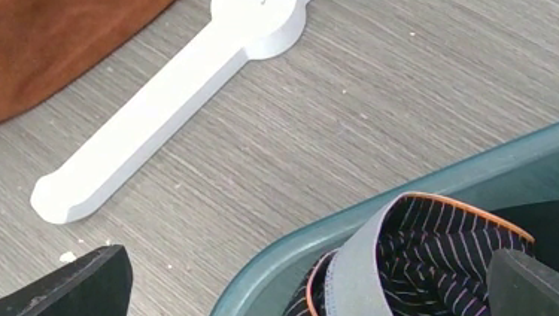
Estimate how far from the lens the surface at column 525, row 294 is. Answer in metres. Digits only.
0.121
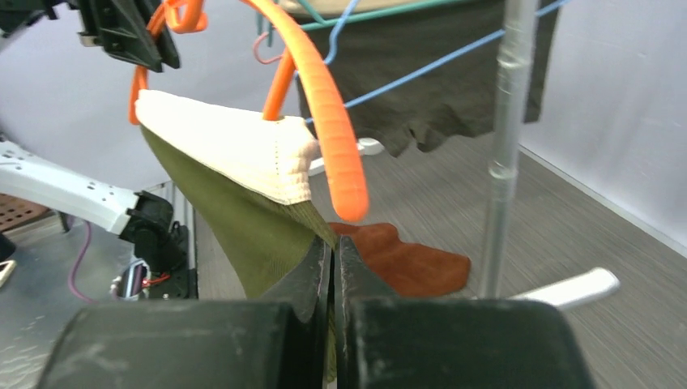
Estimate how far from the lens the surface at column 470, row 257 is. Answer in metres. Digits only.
0.567
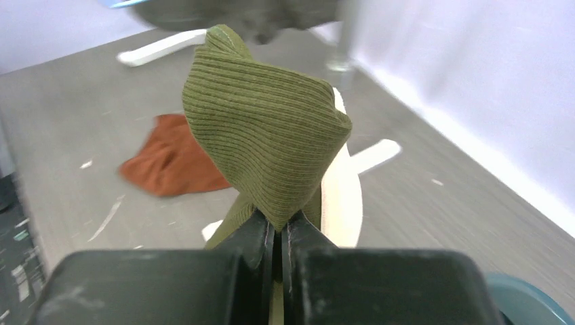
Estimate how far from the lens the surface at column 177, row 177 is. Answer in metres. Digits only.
0.457
